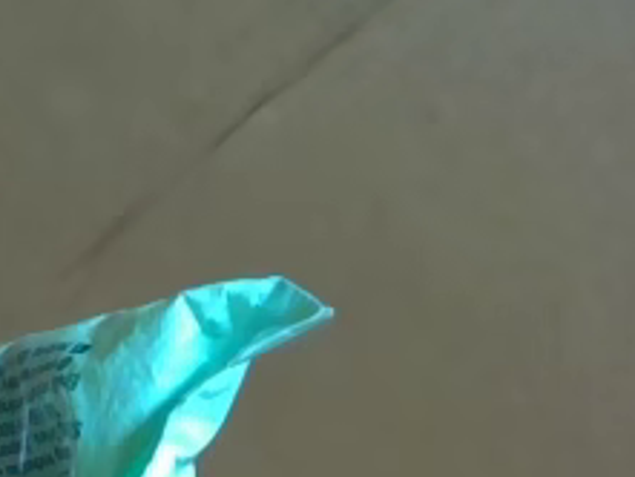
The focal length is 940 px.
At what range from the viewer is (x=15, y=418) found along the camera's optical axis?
0.100m

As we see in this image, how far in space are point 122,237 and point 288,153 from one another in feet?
0.199

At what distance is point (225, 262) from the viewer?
0.312m

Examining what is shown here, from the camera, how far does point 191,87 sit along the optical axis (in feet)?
0.922

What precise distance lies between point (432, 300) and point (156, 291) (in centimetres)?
9.3

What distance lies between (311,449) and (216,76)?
0.495 ft

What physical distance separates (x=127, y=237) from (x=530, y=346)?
14.4 centimetres

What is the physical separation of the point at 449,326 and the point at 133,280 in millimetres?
109

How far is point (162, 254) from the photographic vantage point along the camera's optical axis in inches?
12.11

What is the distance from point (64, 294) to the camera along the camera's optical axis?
31.0 cm

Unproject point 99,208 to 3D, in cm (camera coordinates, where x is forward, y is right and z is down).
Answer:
(29.7, -7.1, -1.0)

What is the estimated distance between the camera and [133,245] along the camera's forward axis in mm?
305

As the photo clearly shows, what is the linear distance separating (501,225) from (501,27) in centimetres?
6.5

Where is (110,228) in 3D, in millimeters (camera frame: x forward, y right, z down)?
(301, -68, -3)

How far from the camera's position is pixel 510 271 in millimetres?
326

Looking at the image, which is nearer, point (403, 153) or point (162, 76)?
point (162, 76)

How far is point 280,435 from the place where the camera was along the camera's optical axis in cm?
35.1

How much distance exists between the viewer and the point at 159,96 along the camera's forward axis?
0.281 metres

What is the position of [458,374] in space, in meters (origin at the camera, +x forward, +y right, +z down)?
(0.346, 0.047, 0.048)
